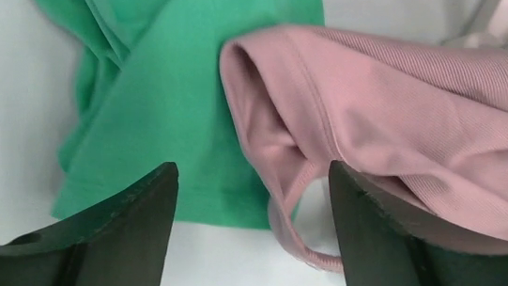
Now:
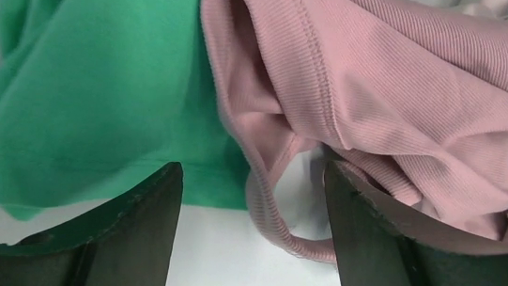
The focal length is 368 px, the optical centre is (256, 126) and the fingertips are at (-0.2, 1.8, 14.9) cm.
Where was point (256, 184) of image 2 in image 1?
[273, 203]
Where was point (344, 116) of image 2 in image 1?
[345, 143]
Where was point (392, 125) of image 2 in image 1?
[390, 149]
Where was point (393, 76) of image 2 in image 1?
[392, 107]
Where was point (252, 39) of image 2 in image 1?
[263, 87]
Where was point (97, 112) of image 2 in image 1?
[147, 152]
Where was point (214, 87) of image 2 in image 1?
[234, 127]
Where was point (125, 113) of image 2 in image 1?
[168, 152]
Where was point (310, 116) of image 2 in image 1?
[317, 145]
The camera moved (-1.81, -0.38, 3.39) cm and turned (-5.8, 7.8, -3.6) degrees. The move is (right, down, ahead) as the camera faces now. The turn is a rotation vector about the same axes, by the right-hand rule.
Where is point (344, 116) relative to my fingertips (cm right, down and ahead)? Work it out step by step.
Same point in image 1: (345, 143)
Lens distortion: small
With the camera's turn undone = (345, 143) rotated by (5.8, -7.8, 3.6) degrees = (293, 110)
Shift in x = 293 − 344 = -51 px
Pixels from centre = 293 − 256 = 37 px
Depth = (focal length × move right − pixels from centre × move ahead) / shift = (368 × (-1.81) − 37 × 3.39) / (-51) = (-666.08 − 125.43) / (-51) = -791.51 / (-51) = 15.5 cm
Right of the camera = (x − centre x) × depth / focal length = (344 − 256) × 15.5 / 368 = 3.7 cm
Down from the camera = (y − centre y) × depth / focal length = (116 − 126) × 15.5 / 368 = -0.4 cm
Offset = (right, down, depth) − fingertips = (3.7, -0.4, 15.5) − (-0.2, 1.8, 14.9) = (3.9, -2.2, 0.6) cm
Between the fingers? no
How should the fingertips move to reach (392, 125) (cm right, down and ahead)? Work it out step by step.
Same point in image 1: (390, 149)
Lens distortion: small
With the camera's turn undone = (390, 149) rotated by (5.8, -7.8, 3.6) degrees = (335, 118)
Shift in x = 335 − 392 = -57 px
Pixels from centre = 335 − 256 = 79 px
Depth = (focal length × move right − pixels from centre × move ahead) / shift = (368 × (-1.81) − 79 × 3.39) / (-57) = (-666.08 − 267.81) / (-57) = -933.89 / (-57) = 16.4 cm
Right of the camera = (x − centre x) × depth / focal length = (392 − 256) × 16.4 / 368 = 6.1 cm
Down from the camera = (y − centre y) × depth / focal length = (125 − 126) × 16.4 / 368 = 0.0 cm
Offset = (right, down, depth) − fingertips = (6.1, 0.0, 16.4) − (-0.2, 1.8, 14.9) = (6.3, -1.8, 1.5) cm
Between the fingers? no
